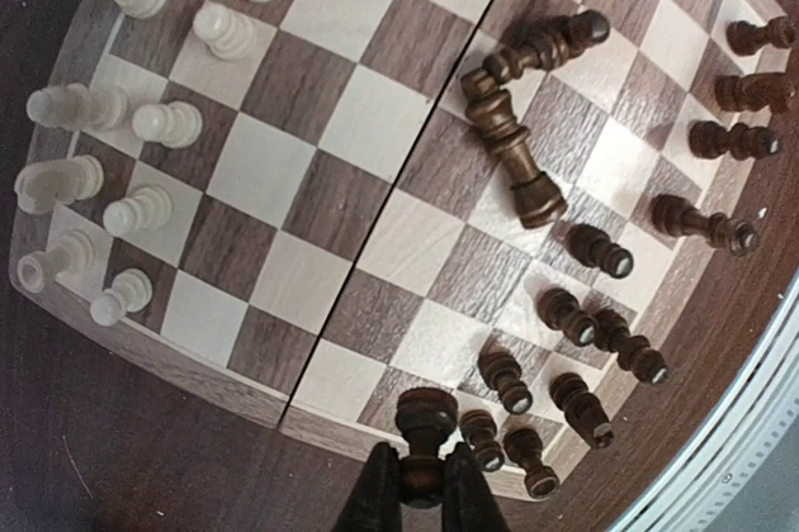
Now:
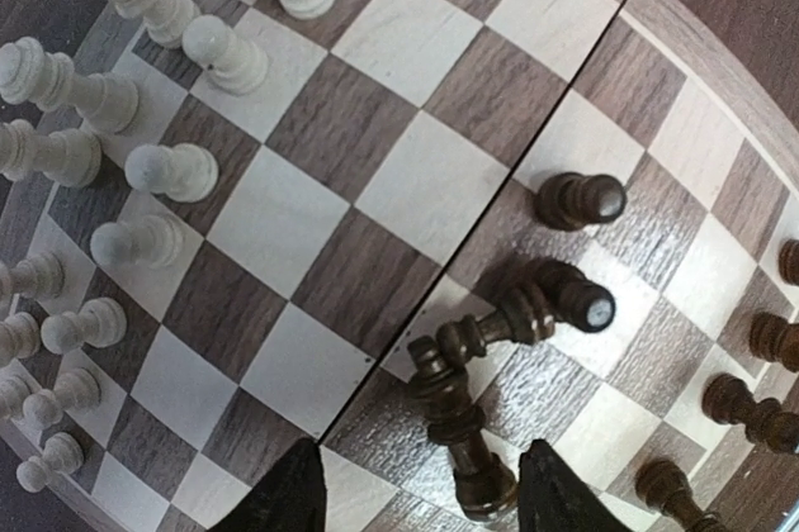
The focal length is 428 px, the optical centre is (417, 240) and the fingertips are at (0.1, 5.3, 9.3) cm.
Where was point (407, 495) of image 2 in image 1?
[473, 230]
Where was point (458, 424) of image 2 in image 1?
[510, 135]
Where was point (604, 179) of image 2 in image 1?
out of view
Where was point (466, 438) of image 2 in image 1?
[517, 148]
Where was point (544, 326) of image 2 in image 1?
[561, 53]
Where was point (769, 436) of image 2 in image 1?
[749, 148]
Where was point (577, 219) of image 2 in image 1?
out of view
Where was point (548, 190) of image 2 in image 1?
out of view
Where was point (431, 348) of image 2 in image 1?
[481, 71]
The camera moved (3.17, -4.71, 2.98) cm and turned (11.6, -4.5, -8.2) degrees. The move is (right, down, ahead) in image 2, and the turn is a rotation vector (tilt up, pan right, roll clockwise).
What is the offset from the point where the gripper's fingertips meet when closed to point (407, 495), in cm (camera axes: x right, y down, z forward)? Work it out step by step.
In image 1: (473, 230)
Lens distortion: too large to triangulate
Depth by eye: about 11.4 cm
Right of the camera: about -0.3 cm
Down from the camera: about 7.7 cm
From the fingertips = (right, down, depth) - fingertips = (-0.3, 7.7, 11.4) - (0.1, 5.3, 9.3) = (-0.4, 2.4, 2.1) cm
If I closed now, would that point be between the fingertips? no
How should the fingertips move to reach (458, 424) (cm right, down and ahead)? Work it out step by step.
In image 1: (510, 135)
Lens distortion: too large to triangulate
Depth by eye: about 9.9 cm
Right of the camera: about 1.0 cm
Down from the camera: about 4.6 cm
From the fingertips = (right, down, depth) - fingertips = (1.0, 4.6, 9.9) - (0.1, 5.3, 9.3) = (0.9, -0.7, 0.6) cm
If I closed now, would that point be between the fingertips? maybe
